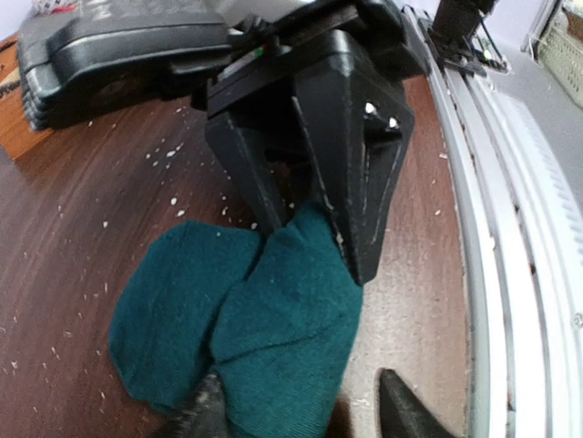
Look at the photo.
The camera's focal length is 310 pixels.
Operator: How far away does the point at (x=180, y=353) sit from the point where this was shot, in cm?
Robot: I'd estimate 10.3 cm.
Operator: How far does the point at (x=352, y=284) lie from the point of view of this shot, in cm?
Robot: Roughly 10.2 cm from the viewpoint.
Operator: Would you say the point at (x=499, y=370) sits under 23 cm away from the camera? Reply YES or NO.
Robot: YES
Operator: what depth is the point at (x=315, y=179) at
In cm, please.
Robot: That's 10.3 cm.
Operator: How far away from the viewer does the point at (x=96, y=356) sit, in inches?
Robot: That's 4.3 in.
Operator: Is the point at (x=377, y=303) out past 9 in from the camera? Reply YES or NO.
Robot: NO
